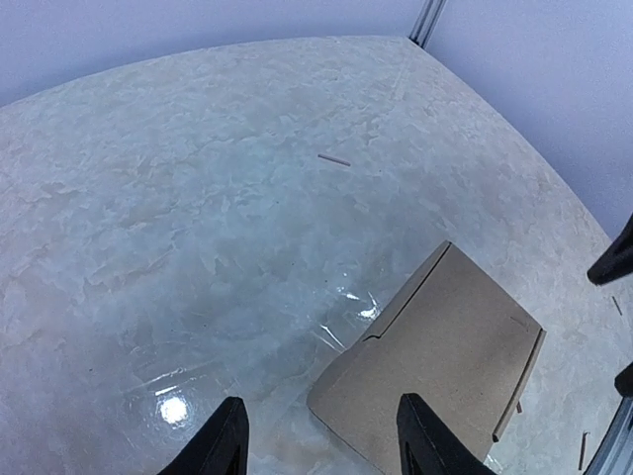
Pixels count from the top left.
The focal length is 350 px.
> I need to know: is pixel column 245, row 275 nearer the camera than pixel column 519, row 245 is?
yes
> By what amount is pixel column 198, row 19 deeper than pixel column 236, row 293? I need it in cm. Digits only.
15.9
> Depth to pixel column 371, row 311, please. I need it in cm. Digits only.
27.5
